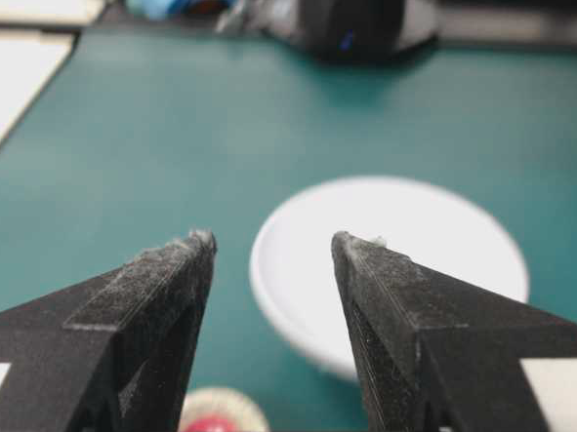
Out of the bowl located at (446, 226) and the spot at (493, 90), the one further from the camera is the spot at (493, 90).
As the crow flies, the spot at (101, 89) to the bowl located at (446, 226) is 0.397 m.
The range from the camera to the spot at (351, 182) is 0.427 m.
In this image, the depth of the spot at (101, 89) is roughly 0.648 m.
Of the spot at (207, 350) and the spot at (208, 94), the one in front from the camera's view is the spot at (207, 350).
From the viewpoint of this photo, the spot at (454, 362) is 0.080 m away.
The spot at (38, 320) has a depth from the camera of 0.090 m.
